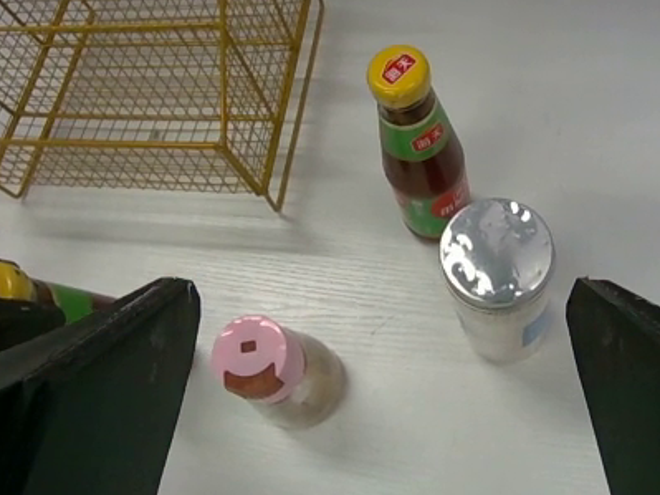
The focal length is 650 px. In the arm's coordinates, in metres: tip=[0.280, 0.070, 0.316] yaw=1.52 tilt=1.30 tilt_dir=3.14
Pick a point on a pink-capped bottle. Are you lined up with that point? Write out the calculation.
Pink-capped bottle: at (277, 368)
Going straight down, the gripper lands at: (472, 435)
Offset right in the image ≈ -0.100 m
Offset up in the image ≈ 0.027 m
Image right, in the arm's axes = (cos(yaw), sin(yaw)) = (cos(1.52), sin(1.52)) = (0.051, 0.999)
Image up, in the arm's axes = (-sin(yaw), cos(yaw)) = (-0.999, 0.051)
Move = offset right × image right + offset up × image up = -0.100 × (0.051, 0.999) + 0.027 × (-0.999, 0.051) = (-0.032, -0.099) m
Target = tip + move = (0.280, 0.070) + (-0.032, -0.099) = (0.248, -0.029) m
Distance to move = √((-0.032)² + (-0.099)²) = 0.104 m
Lined up (within 0.02 m)? 0.104 ≥ 0.02, so no
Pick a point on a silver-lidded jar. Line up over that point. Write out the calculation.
Silver-lidded jar: at (497, 245)
Going straight down, the gripper lands at: (472, 435)
Offset right in the image ≈ 0.026 m
Offset up in the image ≈ 0.075 m
Image right, in the arm's axes = (cos(yaw), sin(yaw)) = (cos(1.52), sin(1.52)) = (0.051, 0.999)
Image up, in the arm's axes = (-sin(yaw), cos(yaw)) = (-0.999, 0.051)
Move = offset right × image right + offset up × image up = 0.026 × (0.051, 0.999) + 0.075 × (-0.999, 0.051) = (-0.074, 0.030) m
Target = tip + move = (0.280, 0.070) + (-0.074, 0.030) = (0.206, 0.100) m
Distance to move = √((-0.074)² + 0.030²) = 0.080 m
Already lined up (within 0.02 m)? 0.080 ≥ 0.02, so no
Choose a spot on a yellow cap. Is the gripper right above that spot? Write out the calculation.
Yellow cap: at (397, 72)
Going straight down, the gripper lands at: (472, 435)
Offset right in the image ≈ -0.016 m
Offset up in the image ≈ 0.157 m
Image right, in the arm's axes = (cos(yaw), sin(yaw)) = (cos(1.52), sin(1.52)) = (0.051, 0.999)
Image up, in the arm's axes = (-sin(yaw), cos(yaw)) = (-0.999, 0.051)
Move = offset right × image right + offset up × image up = -0.016 × (0.051, 0.999) + 0.157 × (-0.999, 0.051) = (-0.158, -0.008) m
Target = tip + move = (0.280, 0.070) + (-0.158, -0.008) = (0.122, 0.062) m
Distance to move = √((-0.158)² + (-0.008)²) = 0.158 m
Lined up (within 0.02 m)? 0.158 ≥ 0.02, so no
